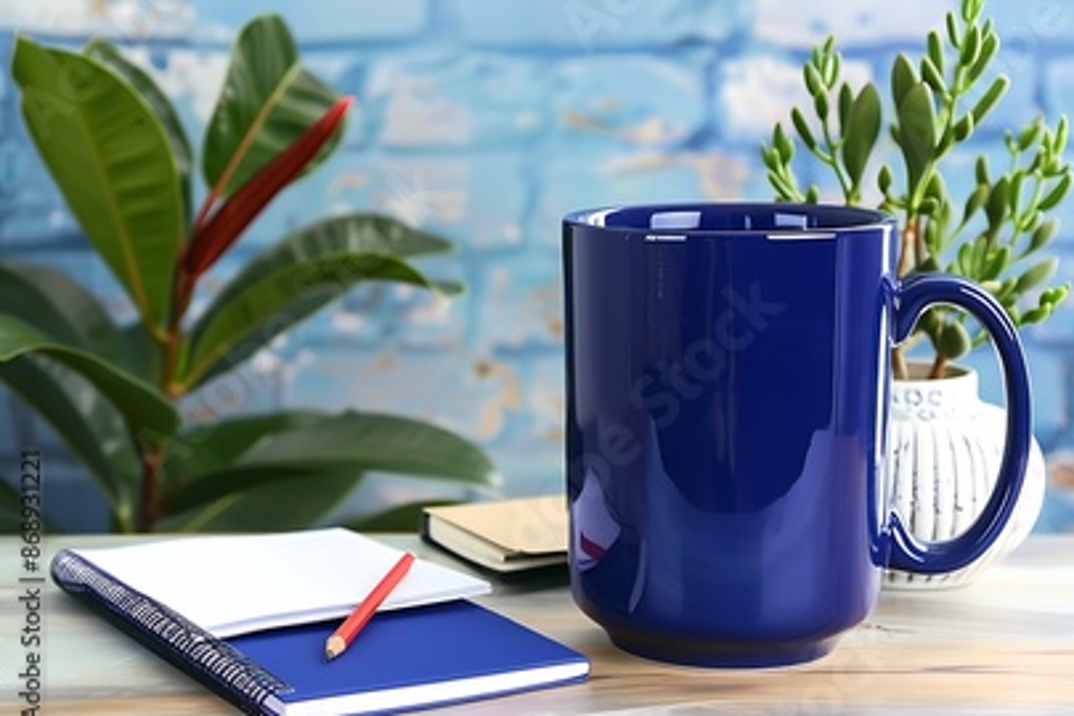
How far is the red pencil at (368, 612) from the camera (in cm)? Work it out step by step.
Edge pixels: (415, 556), (324, 657)
Physical size across the line of sight ~ 6.1 cm
Apparent size = sqrt((415 - 324)**2 + (657 - 556)**2) = 136 px
Focal length ~ 1700 px
Distance from the camera = focal length * physical size / apparent size = 1700 * 6.1 / 136 = 76.2 cm
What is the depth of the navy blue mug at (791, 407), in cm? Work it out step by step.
Edge pixels: (564, 433), (1031, 433)
Physical size across the line of sight ~ 19.7 cm
Apparent size = 1031 - 564 = 467 px
Distance from the camera = focal length * physical size / apparent size = 1700 * 19.7 / 467 = 71.7 cm
